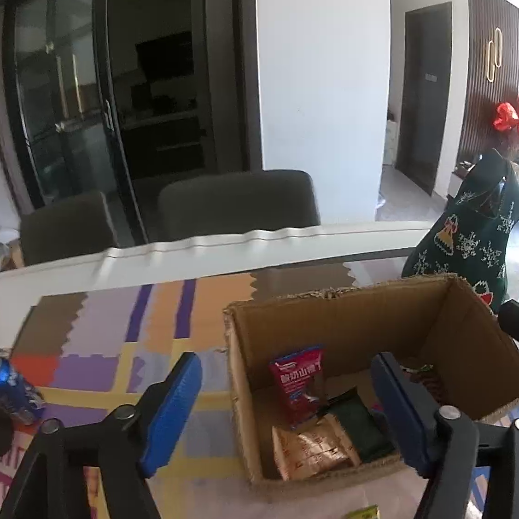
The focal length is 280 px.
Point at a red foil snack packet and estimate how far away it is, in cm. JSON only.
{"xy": [298, 373], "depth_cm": 27.9}
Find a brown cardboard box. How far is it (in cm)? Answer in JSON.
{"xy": [434, 321], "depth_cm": 29.7}
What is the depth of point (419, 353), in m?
0.34
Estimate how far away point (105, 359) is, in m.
0.35
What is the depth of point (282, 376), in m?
0.27
